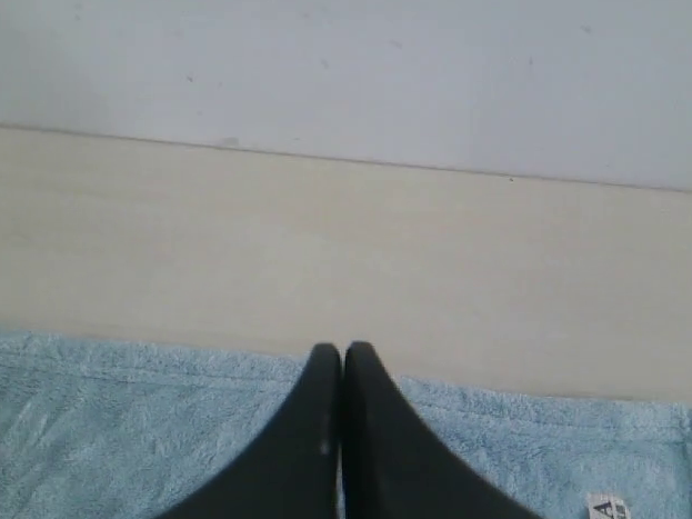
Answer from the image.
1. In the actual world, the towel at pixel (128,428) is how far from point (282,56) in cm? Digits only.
23.7
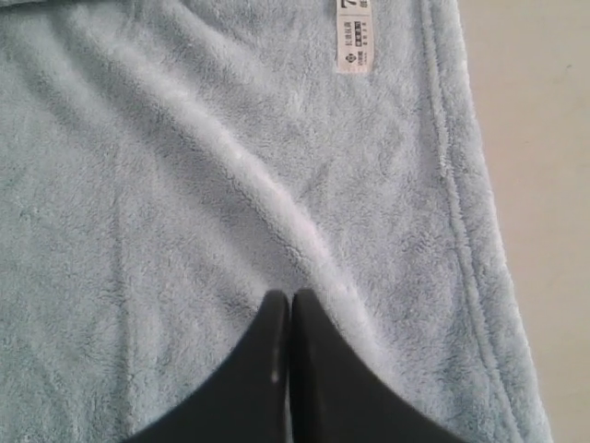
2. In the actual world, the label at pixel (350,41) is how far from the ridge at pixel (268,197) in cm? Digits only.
10.5
